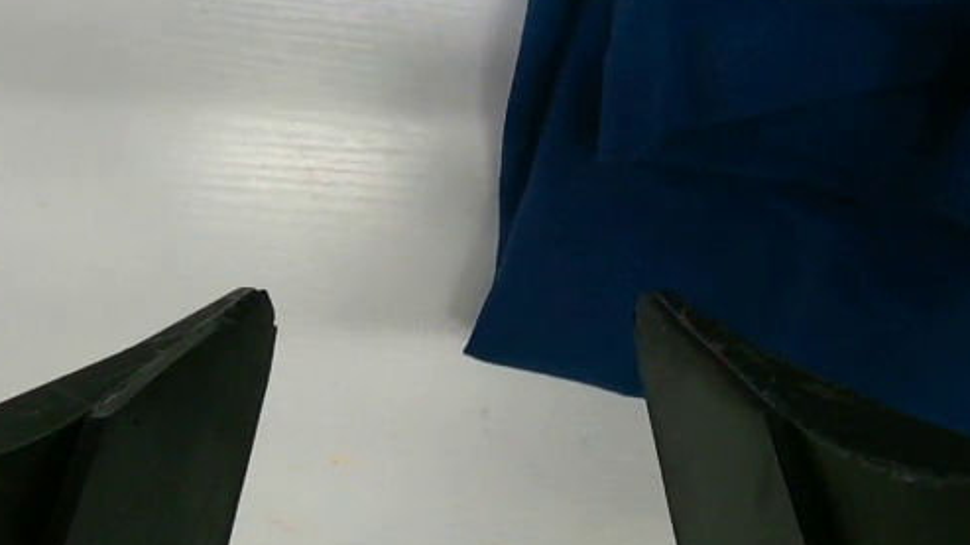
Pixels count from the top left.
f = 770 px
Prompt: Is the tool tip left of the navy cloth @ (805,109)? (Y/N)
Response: Y

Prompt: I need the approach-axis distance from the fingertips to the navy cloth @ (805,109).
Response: 0.059 m

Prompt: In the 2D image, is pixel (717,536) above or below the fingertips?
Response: below

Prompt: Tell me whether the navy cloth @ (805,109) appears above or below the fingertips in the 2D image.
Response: above

